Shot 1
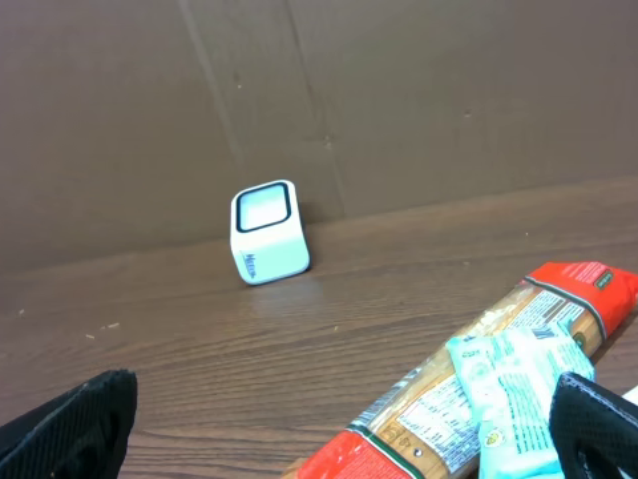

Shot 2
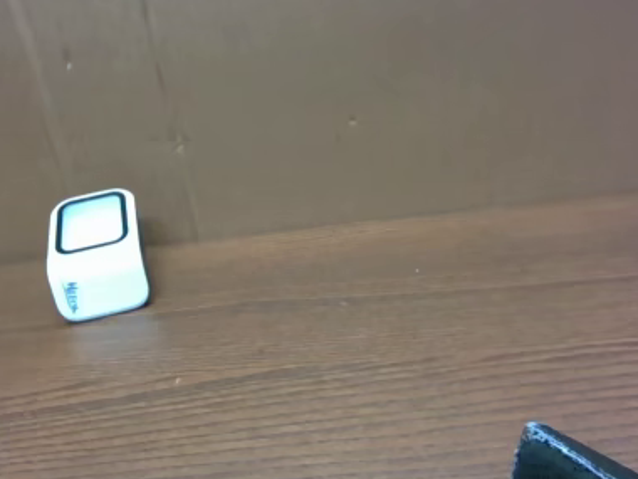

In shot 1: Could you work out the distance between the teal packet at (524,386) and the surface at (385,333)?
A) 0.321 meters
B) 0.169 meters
B
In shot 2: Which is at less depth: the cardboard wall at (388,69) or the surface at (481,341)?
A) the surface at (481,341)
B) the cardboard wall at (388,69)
A
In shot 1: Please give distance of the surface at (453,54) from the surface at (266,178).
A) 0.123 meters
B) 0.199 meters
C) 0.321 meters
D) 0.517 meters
C
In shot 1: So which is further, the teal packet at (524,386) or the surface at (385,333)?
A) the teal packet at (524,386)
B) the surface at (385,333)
B
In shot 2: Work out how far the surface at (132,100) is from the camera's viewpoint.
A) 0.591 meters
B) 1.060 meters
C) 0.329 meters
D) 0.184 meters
A
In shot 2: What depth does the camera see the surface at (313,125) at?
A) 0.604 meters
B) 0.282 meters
A
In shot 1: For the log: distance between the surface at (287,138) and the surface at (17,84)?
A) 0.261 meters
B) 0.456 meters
B
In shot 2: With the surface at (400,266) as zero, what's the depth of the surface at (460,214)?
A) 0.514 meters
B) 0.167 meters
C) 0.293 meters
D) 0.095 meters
D
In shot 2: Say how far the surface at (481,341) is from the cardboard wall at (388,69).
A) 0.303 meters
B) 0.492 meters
A
